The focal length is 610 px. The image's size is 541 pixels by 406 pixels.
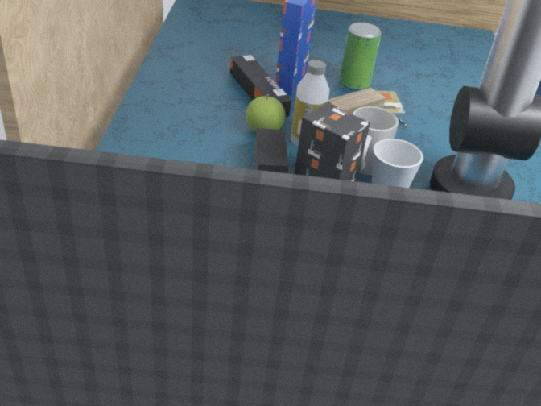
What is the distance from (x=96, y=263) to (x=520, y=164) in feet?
2.670

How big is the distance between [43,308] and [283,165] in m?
0.436

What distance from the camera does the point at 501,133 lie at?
896 mm

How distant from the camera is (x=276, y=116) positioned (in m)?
1.069

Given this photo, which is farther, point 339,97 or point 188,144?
point 339,97

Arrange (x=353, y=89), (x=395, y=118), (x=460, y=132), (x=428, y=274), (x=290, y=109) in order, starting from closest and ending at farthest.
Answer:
(x=428, y=274), (x=460, y=132), (x=395, y=118), (x=290, y=109), (x=353, y=89)

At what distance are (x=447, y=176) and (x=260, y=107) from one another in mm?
337

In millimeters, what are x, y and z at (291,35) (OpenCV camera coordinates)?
(39, -315, 1151)

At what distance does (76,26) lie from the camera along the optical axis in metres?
1.006

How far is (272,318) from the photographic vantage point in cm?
63.5

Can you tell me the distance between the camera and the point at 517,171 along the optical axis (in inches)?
42.86

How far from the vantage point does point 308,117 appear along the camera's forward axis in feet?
3.027

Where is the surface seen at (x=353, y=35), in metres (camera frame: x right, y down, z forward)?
(0.163, -0.329, 1.201)

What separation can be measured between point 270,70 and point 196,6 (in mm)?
359

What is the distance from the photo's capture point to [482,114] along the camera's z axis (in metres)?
0.892

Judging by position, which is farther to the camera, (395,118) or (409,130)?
(409,130)

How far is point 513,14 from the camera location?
821 mm
